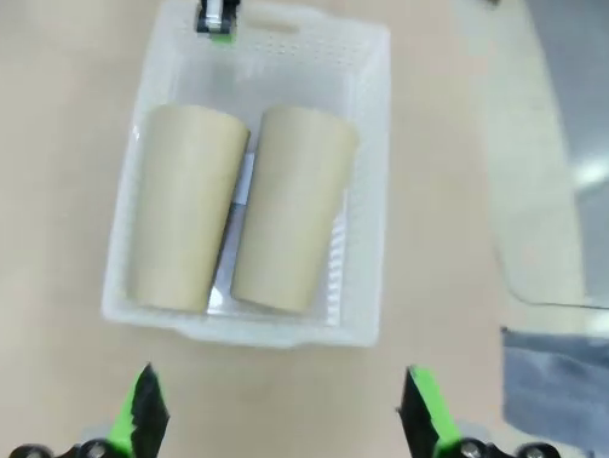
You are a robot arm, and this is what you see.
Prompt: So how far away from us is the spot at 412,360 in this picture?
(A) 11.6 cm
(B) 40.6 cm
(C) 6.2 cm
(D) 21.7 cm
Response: (B) 40.6 cm

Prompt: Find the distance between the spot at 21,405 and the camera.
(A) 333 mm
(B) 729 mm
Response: (A) 333 mm

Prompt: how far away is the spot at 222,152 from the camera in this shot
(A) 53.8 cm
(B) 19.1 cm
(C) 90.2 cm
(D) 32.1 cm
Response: (D) 32.1 cm

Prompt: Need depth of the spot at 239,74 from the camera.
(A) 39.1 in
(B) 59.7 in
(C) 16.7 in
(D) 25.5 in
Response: (C) 16.7 in

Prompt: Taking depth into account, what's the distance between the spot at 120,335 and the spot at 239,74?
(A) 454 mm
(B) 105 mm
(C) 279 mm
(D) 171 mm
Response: (C) 279 mm

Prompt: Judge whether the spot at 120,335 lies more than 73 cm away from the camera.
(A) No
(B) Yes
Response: (A) No

